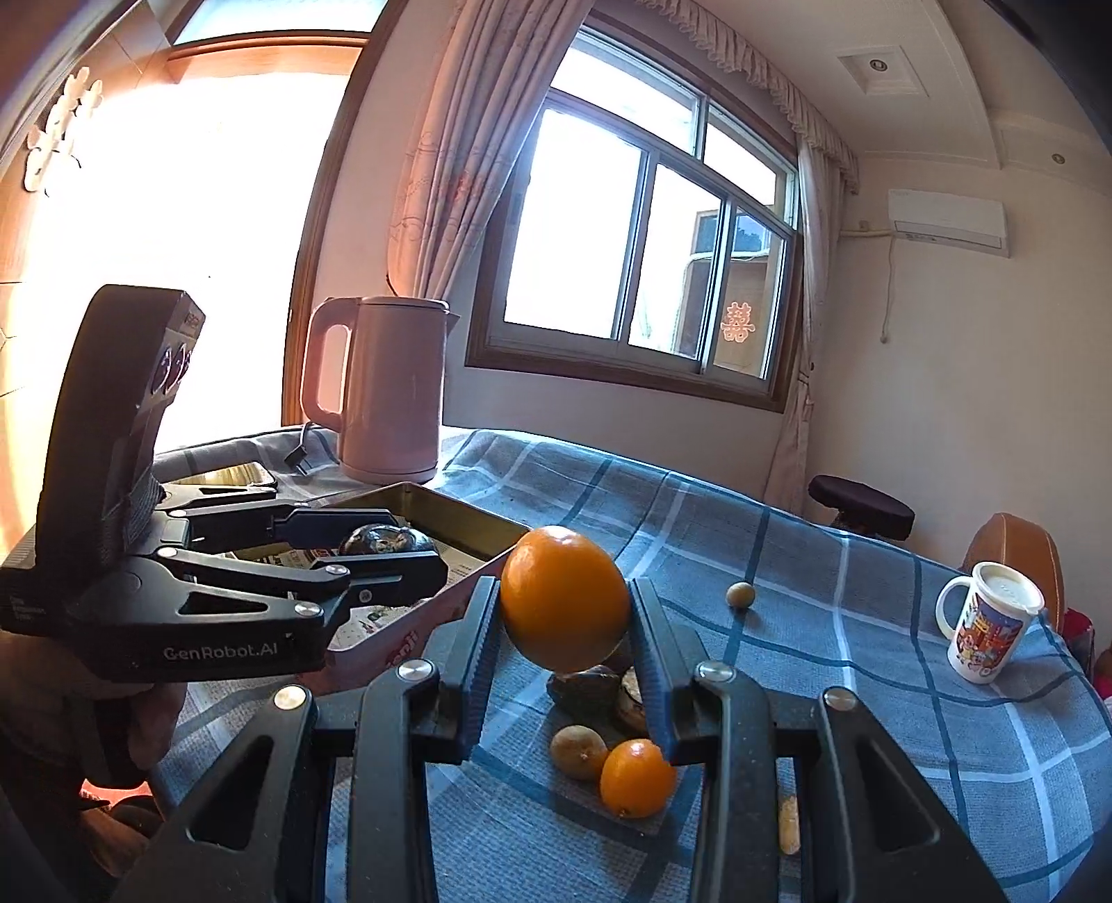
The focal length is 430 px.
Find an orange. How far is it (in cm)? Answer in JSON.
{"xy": [565, 608], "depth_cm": 9.9}
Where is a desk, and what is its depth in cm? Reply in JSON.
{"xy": [868, 597], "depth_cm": 35.6}
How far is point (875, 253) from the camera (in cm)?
178.5
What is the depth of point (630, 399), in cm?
163.4
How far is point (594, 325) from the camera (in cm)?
156.1
